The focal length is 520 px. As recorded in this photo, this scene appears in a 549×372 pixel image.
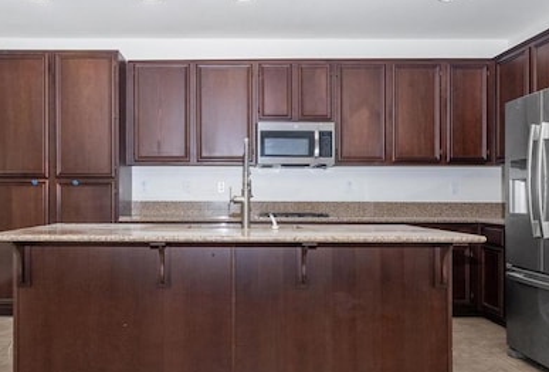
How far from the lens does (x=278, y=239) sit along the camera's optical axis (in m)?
2.64

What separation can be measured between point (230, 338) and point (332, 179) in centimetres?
293

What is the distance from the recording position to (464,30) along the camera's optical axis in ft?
17.3

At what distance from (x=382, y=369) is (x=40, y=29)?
14.2 ft

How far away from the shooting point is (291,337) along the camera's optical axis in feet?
9.35

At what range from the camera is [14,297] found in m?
2.73

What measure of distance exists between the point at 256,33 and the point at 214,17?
620 millimetres

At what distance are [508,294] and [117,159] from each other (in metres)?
3.35

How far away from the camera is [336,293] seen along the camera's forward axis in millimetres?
2877

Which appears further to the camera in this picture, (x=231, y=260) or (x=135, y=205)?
(x=135, y=205)

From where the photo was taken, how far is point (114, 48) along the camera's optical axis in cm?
520

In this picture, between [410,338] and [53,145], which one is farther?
[53,145]

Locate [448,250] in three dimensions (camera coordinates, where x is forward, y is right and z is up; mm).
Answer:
(2893, 932, -349)

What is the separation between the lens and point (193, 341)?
2801 millimetres

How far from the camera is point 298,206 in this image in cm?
540

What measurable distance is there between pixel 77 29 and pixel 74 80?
61 centimetres

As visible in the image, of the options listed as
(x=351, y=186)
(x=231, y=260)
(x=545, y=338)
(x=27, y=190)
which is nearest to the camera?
(x=231, y=260)

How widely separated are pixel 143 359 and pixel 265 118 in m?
2.85

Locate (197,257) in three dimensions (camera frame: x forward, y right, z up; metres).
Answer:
(2.82, -0.43, -0.40)

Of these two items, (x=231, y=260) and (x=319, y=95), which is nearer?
(x=231, y=260)

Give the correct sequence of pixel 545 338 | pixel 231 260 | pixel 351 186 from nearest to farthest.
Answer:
pixel 231 260
pixel 545 338
pixel 351 186

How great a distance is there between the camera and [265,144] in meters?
4.97

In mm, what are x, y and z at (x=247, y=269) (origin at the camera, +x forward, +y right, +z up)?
(2839, -153, -457)
